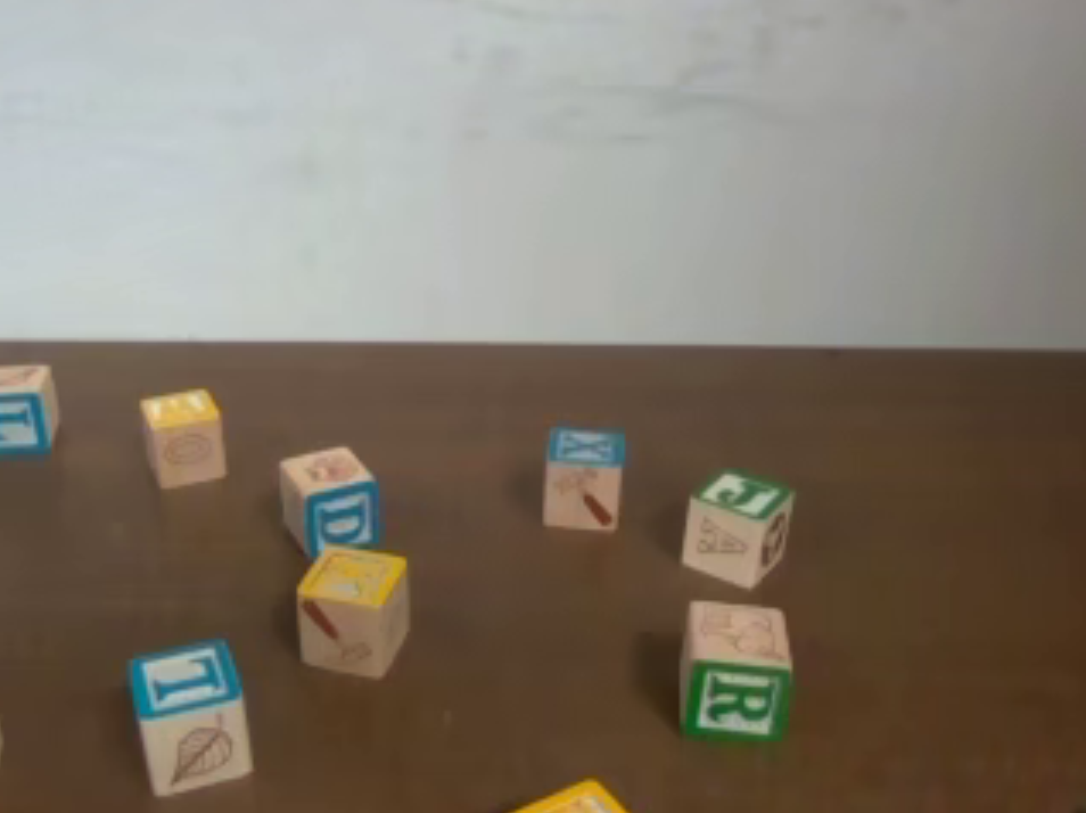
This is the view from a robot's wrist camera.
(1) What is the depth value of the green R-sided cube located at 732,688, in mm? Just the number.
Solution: 337
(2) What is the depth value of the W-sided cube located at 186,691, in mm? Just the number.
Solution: 319
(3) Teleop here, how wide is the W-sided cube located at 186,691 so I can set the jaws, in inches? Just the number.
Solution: 1.1
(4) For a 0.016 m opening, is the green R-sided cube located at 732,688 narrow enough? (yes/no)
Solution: no
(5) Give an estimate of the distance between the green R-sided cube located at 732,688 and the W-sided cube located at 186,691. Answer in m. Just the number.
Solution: 0.163
